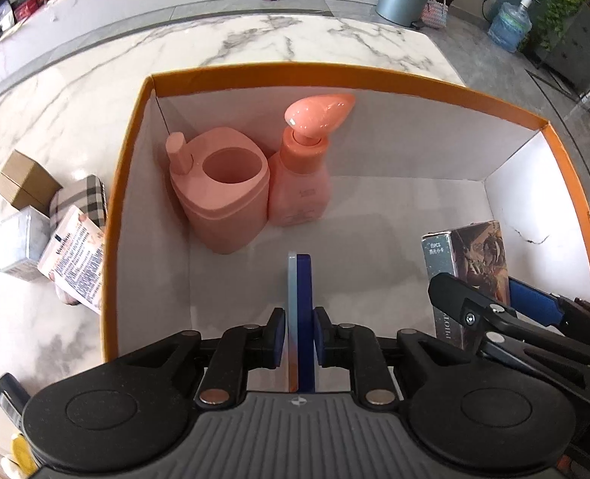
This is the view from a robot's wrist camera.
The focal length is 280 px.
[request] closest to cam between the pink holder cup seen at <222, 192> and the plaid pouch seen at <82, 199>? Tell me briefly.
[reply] Looks like the pink holder cup.
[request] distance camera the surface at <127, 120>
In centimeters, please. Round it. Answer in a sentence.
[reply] I'd say 24 centimeters.
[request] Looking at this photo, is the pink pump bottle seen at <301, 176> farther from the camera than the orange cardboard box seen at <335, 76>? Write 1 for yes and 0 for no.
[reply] 1
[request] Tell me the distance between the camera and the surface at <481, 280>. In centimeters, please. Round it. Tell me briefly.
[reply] Estimated at 13 centimeters.
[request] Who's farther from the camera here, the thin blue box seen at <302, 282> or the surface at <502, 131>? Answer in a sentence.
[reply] The surface at <502, 131> is deeper.
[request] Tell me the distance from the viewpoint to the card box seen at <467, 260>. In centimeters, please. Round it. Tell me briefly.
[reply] 13 centimeters, roughly.
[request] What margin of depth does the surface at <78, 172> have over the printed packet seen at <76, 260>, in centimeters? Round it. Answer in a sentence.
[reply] That's about 6 centimeters.
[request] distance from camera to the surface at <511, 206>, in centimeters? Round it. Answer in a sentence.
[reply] I'd estimate 21 centimeters.
